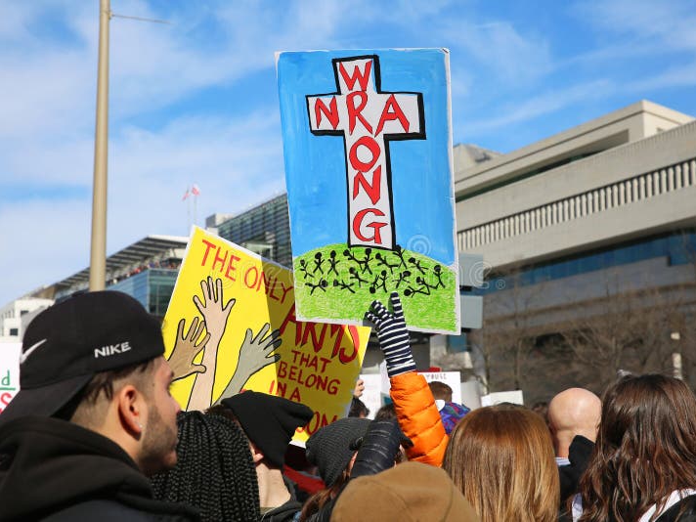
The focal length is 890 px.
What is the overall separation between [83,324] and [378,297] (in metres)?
2.83

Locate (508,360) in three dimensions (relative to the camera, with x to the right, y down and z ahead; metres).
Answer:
(7.57, 4.67, 41.70)

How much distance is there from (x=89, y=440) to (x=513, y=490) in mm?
1593

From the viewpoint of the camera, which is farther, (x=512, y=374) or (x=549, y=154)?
(x=549, y=154)

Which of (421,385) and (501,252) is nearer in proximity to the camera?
(421,385)

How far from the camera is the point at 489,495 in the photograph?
9.22 ft

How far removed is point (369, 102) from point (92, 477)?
11.1 ft

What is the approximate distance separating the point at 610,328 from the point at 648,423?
112 feet

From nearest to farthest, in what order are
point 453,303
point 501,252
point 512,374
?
point 453,303
point 512,374
point 501,252

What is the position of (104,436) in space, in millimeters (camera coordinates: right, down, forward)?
(-447, 321, 1631)

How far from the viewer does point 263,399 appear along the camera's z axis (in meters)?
3.22

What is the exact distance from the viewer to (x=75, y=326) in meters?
1.70

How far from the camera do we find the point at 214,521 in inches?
95.9

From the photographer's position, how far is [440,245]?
455cm

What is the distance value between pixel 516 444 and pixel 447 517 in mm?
1205

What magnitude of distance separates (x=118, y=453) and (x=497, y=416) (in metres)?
1.61

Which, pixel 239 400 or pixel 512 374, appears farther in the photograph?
pixel 512 374

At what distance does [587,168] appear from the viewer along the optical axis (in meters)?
48.4

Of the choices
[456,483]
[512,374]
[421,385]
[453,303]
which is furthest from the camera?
[512,374]

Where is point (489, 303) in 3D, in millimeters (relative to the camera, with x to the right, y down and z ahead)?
(7001, 2107, 43925)

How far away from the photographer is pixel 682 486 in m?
2.83

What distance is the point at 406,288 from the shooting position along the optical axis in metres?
4.49

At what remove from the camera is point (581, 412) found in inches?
155
